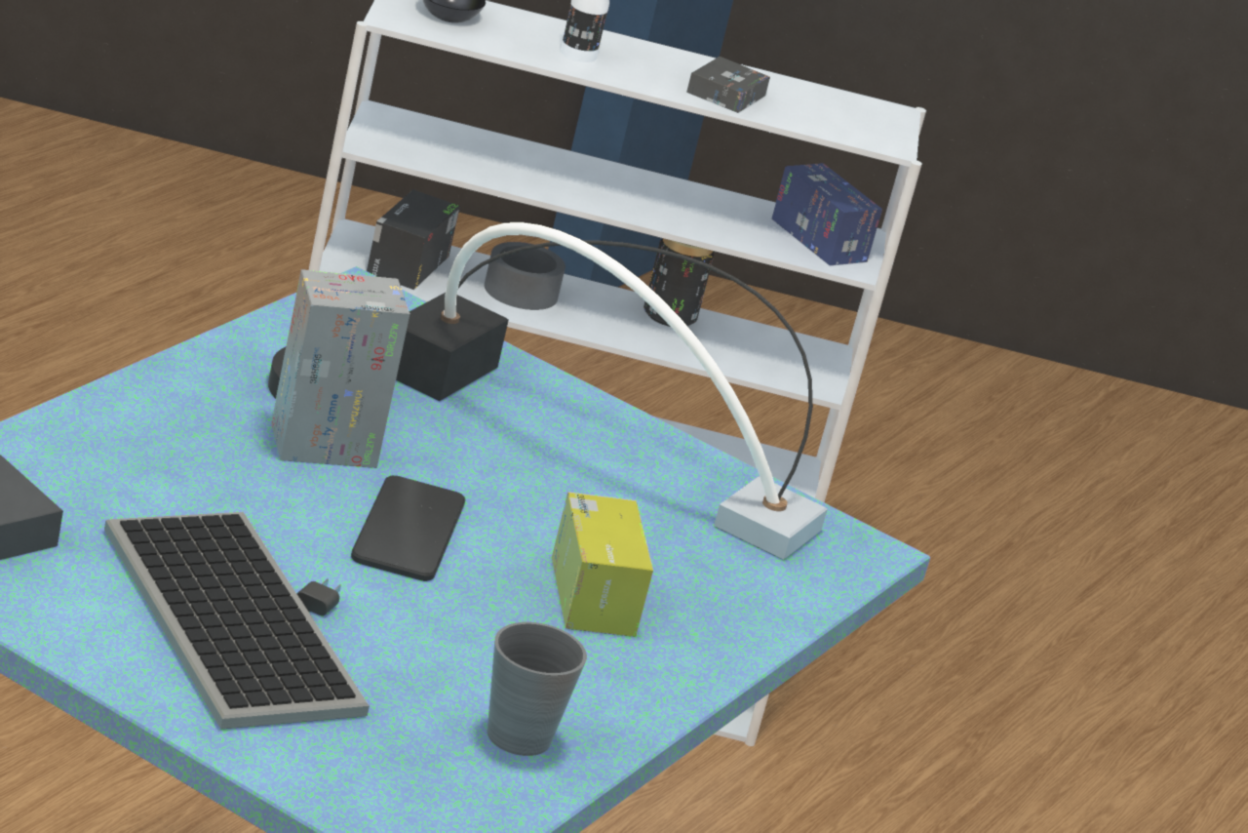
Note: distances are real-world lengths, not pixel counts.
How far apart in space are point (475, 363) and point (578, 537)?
0.399m

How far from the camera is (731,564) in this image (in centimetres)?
308.5

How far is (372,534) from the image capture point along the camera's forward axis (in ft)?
9.758

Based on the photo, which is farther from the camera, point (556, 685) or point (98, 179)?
point (98, 179)

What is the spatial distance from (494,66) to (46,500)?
287.7 centimetres

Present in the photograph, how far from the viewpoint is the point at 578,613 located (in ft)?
9.560

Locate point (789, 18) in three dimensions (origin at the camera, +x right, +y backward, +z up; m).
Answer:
(0.277, -5.531, 0.668)

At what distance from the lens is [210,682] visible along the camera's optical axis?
8.864 feet

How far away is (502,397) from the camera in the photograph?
3.273 m

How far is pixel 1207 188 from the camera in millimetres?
5585

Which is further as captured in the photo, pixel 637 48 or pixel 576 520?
pixel 637 48

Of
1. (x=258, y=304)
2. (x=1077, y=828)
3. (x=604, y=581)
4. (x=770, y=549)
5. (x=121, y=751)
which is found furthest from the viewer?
(x=258, y=304)

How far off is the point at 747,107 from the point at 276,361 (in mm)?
1101

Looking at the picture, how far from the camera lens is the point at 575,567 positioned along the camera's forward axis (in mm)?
2911

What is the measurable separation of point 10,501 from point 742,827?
1.691m

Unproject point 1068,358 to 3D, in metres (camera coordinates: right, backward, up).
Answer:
(0.775, -5.756, 0.101)

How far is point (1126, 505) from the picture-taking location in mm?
5344
